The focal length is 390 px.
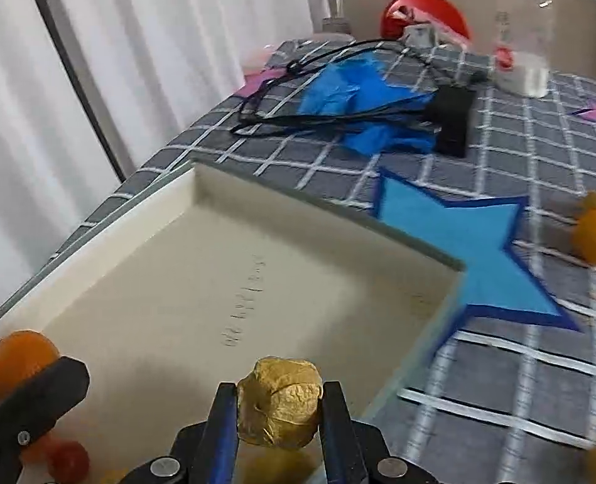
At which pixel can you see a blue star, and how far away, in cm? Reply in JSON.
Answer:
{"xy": [477, 248], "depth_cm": 21.3}

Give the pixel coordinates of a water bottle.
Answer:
(524, 35)

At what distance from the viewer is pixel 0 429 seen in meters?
0.080

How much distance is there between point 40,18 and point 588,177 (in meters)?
0.735

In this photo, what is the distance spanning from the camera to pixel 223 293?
0.215 metres

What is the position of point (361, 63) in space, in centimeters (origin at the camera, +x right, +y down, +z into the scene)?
(6.7, -18.9, 37.2)

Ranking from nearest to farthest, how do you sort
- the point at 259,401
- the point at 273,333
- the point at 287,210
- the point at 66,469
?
the point at 259,401 < the point at 66,469 < the point at 273,333 < the point at 287,210

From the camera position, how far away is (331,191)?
27.3 cm

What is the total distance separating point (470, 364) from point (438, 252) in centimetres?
5.5

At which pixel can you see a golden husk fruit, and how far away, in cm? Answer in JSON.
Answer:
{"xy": [279, 410], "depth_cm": 9.7}

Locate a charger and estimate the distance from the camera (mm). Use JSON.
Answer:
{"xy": [455, 117], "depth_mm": 266}

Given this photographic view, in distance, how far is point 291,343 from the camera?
0.605ft

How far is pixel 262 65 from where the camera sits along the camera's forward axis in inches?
40.05

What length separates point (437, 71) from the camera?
43.1 centimetres

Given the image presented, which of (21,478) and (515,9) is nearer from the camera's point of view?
(21,478)

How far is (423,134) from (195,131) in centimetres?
22.4

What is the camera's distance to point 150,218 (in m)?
0.263

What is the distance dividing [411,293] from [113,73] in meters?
0.671

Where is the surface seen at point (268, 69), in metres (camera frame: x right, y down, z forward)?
(-0.038, -0.241, 0.502)

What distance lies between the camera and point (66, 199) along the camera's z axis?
58.6 cm

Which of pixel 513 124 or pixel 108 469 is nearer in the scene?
pixel 108 469
